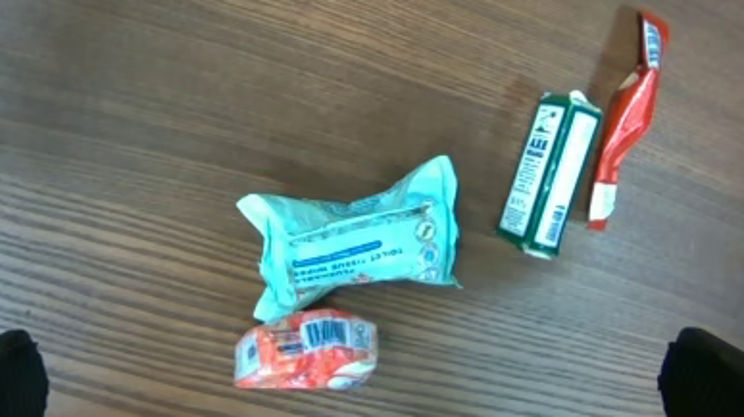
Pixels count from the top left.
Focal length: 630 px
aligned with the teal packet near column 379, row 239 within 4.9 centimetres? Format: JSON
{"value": false}

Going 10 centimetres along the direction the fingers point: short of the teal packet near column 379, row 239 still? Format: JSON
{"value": true}

